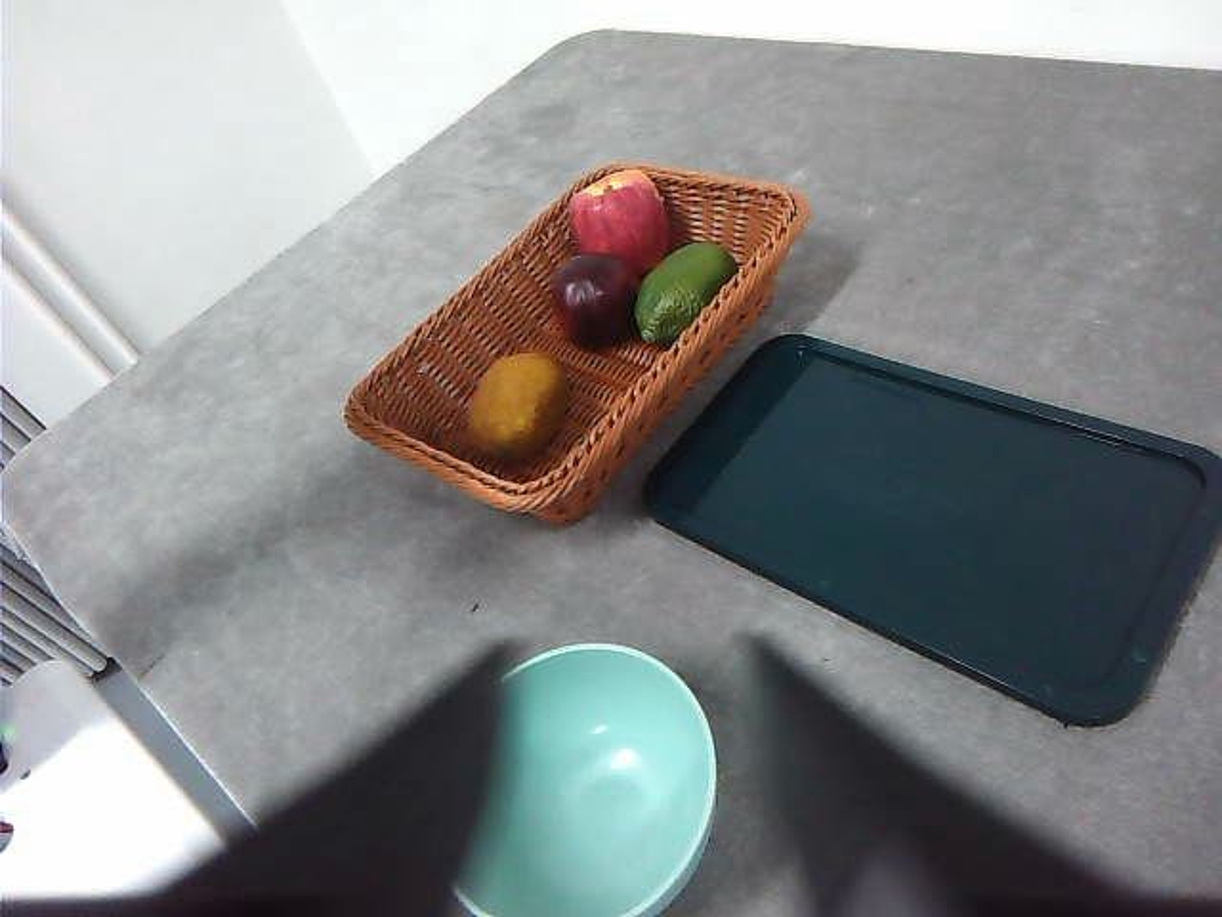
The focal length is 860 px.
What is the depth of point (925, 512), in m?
0.45
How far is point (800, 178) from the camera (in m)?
0.68
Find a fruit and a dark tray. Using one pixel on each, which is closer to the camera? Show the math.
Fruit: at (694, 272), depth ≈ 54.0 cm
Dark tray: at (1020, 539), depth ≈ 42.1 cm
Comparison: 42.1 < 54.0
Closer: dark tray
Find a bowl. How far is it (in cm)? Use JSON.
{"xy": [596, 820], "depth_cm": 38.2}
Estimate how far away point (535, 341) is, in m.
0.62
